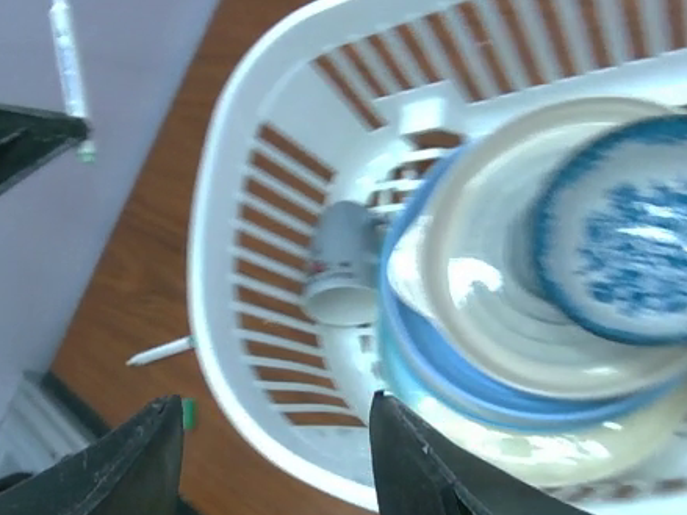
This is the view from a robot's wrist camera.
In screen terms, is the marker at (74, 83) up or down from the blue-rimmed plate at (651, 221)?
Up.
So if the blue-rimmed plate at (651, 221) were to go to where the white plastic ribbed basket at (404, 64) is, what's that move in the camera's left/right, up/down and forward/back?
Left: 0.118 meters, up: 0.133 meters, forward: 0.104 meters.
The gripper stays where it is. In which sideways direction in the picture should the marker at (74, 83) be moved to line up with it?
Right.
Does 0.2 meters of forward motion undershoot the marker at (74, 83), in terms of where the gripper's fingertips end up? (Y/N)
Y.
